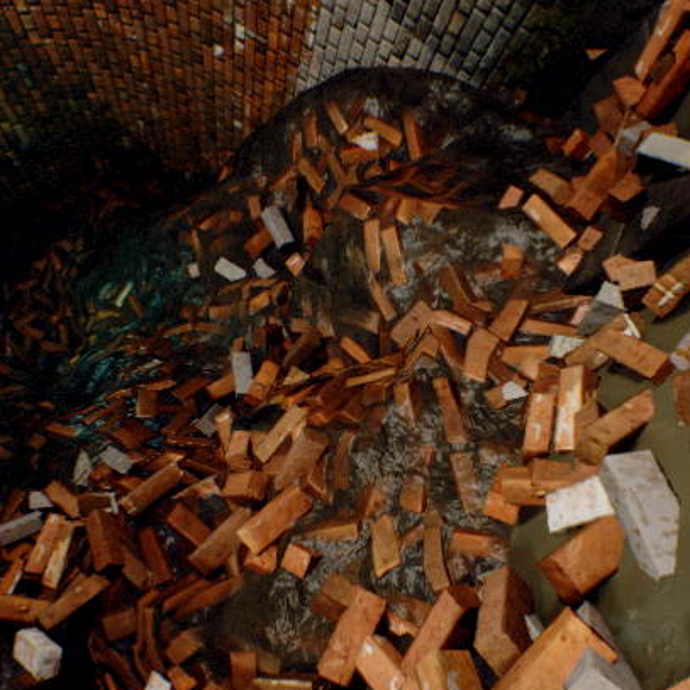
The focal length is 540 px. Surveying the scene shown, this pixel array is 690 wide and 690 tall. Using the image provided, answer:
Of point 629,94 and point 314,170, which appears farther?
point 314,170

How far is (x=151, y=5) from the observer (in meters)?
4.50

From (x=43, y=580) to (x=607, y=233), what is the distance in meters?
3.21

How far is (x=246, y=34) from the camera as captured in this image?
174 inches

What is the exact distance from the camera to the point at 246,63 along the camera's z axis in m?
4.69

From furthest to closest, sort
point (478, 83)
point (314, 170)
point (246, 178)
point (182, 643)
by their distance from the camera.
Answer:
1. point (246, 178)
2. point (314, 170)
3. point (478, 83)
4. point (182, 643)

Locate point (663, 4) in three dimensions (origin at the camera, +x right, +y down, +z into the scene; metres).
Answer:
(1.38, -1.46, 2.42)

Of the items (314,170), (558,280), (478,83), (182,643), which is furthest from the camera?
(314,170)

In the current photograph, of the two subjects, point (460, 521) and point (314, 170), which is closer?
point (460, 521)

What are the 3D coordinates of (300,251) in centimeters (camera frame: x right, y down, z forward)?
(-34, -71, 434)

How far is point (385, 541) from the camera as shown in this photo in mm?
2068

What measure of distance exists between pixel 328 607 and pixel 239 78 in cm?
444

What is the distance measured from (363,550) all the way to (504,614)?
82 cm

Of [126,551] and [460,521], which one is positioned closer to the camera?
[460,521]

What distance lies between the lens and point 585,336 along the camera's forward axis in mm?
2296

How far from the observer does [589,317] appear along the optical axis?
222cm

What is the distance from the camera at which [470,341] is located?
7.91 ft

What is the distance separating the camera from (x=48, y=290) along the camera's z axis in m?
6.06

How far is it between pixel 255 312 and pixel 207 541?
195cm

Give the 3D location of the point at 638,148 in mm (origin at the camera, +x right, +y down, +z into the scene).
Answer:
(1158, -763, 2167)

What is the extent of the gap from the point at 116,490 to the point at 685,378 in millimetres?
2687

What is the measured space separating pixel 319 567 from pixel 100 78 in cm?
503

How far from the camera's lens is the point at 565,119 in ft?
10.8
